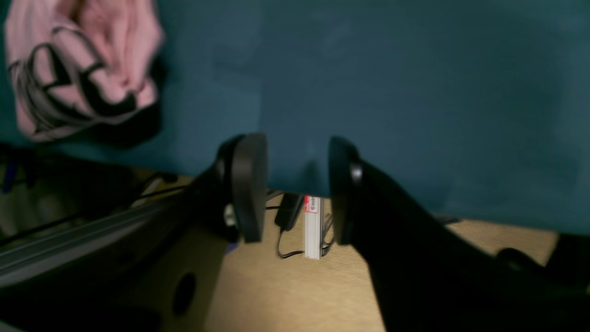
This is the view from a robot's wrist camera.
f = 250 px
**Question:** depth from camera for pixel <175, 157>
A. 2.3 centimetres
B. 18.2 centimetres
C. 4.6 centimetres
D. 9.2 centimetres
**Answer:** B

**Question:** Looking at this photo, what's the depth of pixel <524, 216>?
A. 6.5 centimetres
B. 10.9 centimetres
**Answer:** B

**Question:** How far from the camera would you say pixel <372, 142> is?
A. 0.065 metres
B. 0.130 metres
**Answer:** B

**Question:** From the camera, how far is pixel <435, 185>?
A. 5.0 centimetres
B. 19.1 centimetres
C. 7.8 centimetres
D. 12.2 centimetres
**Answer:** D

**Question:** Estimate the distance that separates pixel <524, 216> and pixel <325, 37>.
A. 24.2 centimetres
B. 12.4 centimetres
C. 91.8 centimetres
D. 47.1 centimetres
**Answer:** B

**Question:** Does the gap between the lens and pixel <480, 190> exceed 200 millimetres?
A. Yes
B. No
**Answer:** B

